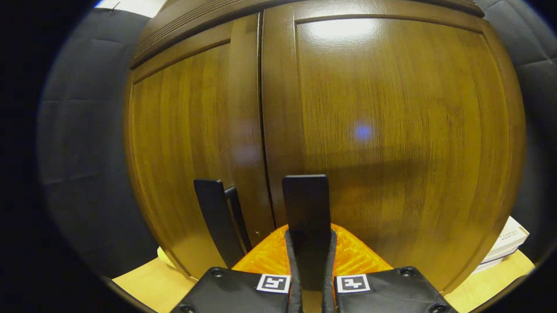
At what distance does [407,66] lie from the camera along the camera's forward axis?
107 mm

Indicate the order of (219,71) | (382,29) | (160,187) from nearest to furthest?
(382,29) → (219,71) → (160,187)

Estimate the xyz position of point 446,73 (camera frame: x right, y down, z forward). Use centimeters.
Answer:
(14.0, -8.0, 9.4)

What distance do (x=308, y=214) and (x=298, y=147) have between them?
61 mm

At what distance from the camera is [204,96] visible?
0.175 meters

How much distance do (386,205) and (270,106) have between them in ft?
0.462

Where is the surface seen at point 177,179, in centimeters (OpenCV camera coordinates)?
(-13.1, 3.4, 21.2)

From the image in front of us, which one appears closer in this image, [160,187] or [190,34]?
[190,34]

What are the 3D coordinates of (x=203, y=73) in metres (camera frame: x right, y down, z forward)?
(-0.085, -0.098, 0.171)

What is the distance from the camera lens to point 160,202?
239 millimetres

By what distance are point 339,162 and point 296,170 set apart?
0.037 m

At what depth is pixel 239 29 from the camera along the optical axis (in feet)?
0.477

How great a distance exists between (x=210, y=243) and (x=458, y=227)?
0.309 m

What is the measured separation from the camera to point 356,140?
136 mm

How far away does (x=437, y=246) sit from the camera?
12.9cm

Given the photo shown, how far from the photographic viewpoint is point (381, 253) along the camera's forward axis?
0.497 feet

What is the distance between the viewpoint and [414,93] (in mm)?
111

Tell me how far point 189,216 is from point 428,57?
13.11 inches

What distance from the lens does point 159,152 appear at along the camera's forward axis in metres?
0.215

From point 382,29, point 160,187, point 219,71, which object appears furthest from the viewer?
point 160,187

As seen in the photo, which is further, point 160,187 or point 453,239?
point 160,187

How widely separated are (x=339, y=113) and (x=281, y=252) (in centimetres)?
12.0

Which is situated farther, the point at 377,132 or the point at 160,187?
the point at 160,187
